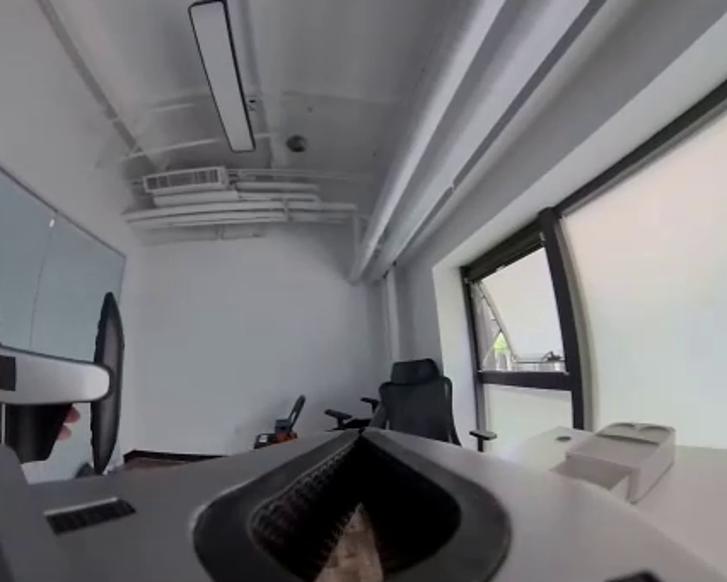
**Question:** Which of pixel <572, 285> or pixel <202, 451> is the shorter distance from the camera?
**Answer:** pixel <572, 285>

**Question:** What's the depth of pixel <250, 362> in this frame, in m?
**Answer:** 2.61 meters

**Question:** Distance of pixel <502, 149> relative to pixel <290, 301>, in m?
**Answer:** 2.47 meters

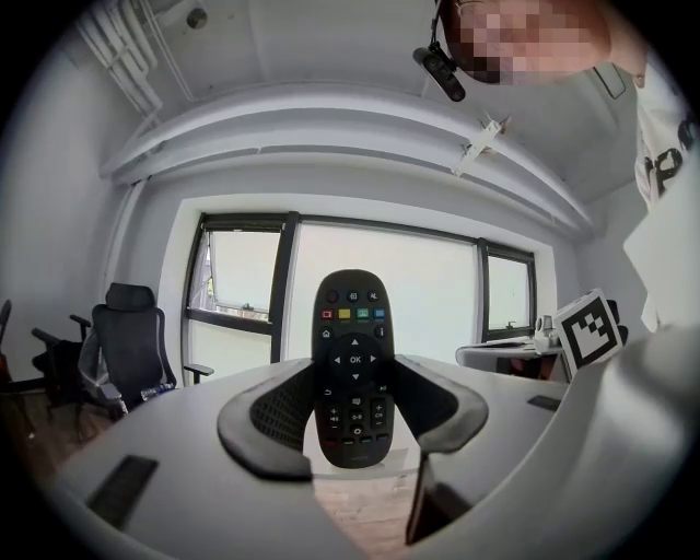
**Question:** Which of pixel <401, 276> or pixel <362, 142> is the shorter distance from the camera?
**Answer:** pixel <362, 142>

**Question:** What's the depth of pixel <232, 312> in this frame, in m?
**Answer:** 1.23 meters

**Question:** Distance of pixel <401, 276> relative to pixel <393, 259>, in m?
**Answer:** 0.15 meters

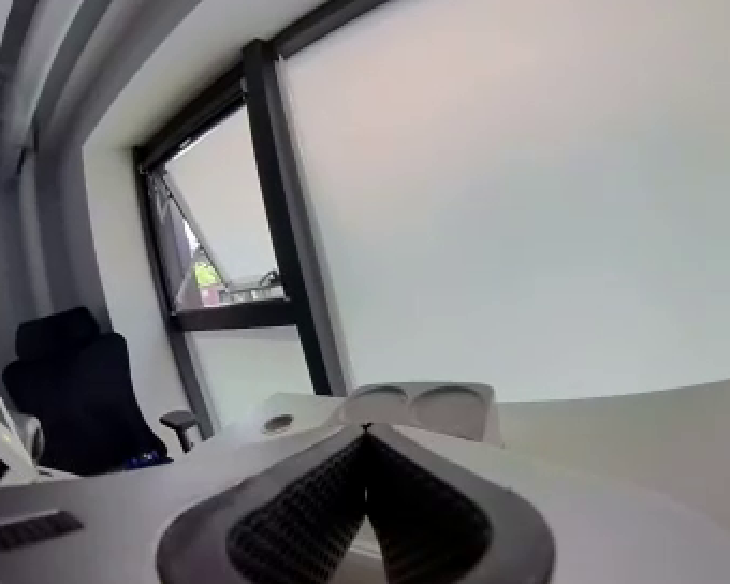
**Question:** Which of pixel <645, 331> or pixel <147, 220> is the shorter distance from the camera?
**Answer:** pixel <645, 331>

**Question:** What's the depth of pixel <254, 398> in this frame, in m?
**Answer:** 1.36 meters

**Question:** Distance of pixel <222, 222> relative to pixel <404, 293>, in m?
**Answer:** 0.90 meters

